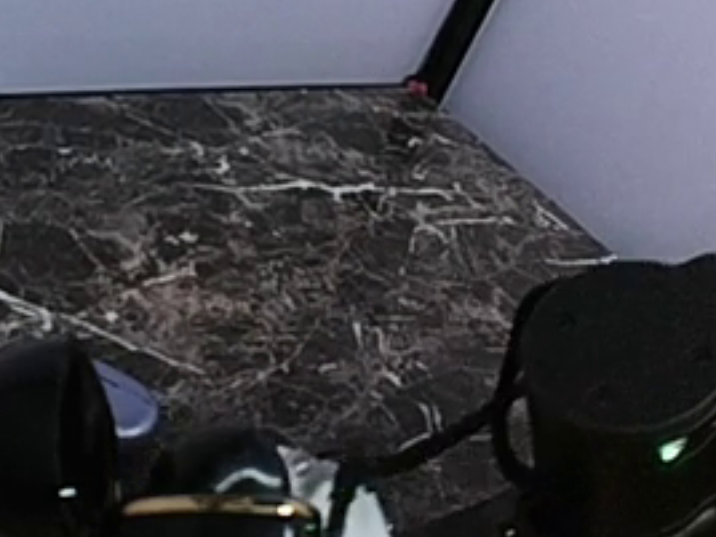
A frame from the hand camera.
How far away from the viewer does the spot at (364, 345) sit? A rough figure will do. 60 centimetres.
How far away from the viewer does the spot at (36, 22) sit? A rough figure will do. 65 centimetres.
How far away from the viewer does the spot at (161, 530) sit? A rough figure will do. 8 centimetres.
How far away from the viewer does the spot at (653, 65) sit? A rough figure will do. 91 centimetres.
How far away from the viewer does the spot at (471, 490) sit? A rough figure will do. 53 centimetres.
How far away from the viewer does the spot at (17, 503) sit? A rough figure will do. 8 centimetres.
